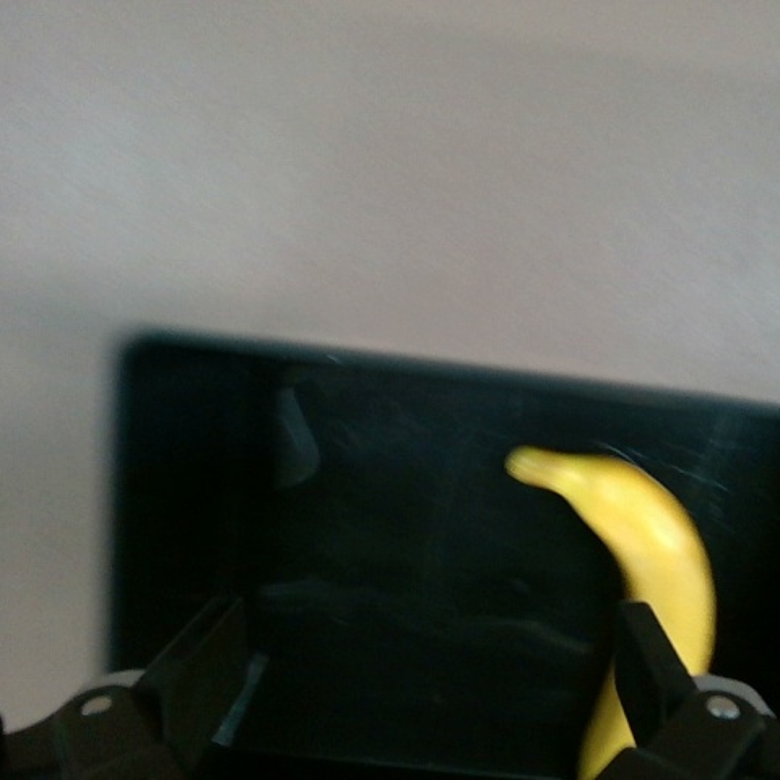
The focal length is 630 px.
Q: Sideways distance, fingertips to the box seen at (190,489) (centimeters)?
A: 11.4cm left.
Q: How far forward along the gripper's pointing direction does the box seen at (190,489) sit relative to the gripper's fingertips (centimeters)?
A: 11.6cm.
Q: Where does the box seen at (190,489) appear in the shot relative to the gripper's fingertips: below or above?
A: Above.
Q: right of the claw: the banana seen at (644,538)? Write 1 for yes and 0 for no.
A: 1
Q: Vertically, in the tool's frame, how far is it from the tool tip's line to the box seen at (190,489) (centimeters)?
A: 1.1cm up.
